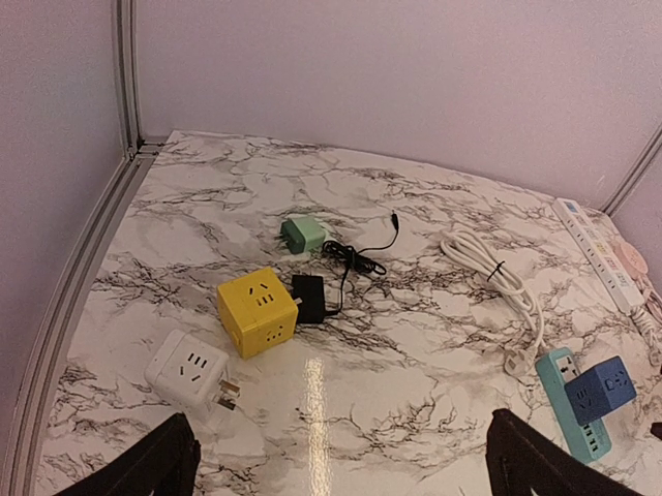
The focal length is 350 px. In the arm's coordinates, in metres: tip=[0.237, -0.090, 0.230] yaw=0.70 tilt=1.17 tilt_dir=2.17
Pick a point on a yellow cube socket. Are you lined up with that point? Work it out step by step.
Yellow cube socket: at (259, 310)
Spot straight below the gripper: (283, 486)
Offset right in the image ≈ -0.036 m
Offset up in the image ≈ 0.147 m
Image right, in the arm's axes = (cos(yaw), sin(yaw)) = (cos(0.70), sin(0.70)) = (0.765, 0.644)
Image up, in the arm's axes = (-sin(yaw), cos(yaw)) = (-0.644, 0.765)
Move = offset right × image right + offset up × image up = -0.036 × (0.765, 0.644) + 0.147 × (-0.644, 0.765) = (-0.122, 0.089) m
New position = tip + move = (0.237, -0.090) + (-0.122, 0.089) = (0.115, -0.001) m
Length of the move = √((-0.122)² + 0.089²) = 0.151 m
Lined up (within 0.02 m)? 0.151 ≥ 0.02, so no
